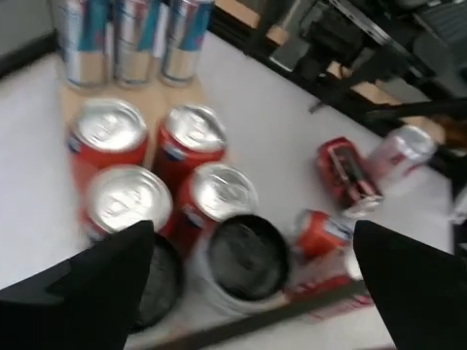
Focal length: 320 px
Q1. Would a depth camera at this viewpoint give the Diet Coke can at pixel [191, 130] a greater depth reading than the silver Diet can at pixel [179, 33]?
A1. No

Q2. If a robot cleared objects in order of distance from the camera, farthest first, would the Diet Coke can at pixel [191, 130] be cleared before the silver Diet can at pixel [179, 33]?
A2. No

